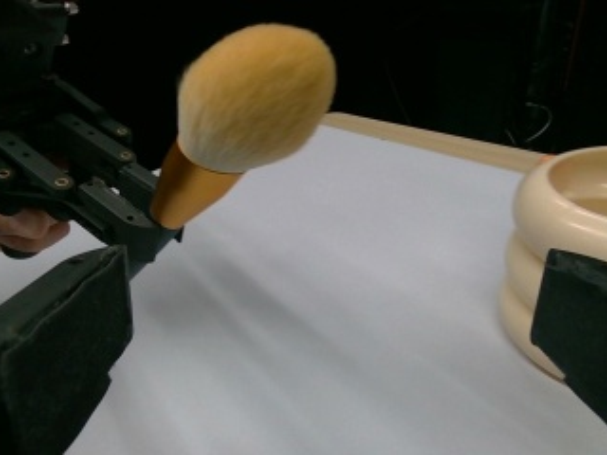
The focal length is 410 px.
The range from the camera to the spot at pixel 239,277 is 33.6 cm.
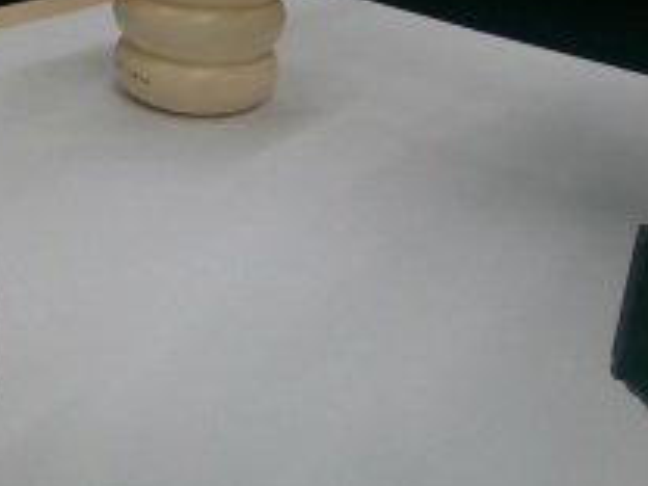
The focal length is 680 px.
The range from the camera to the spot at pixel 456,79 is 50.9 cm.
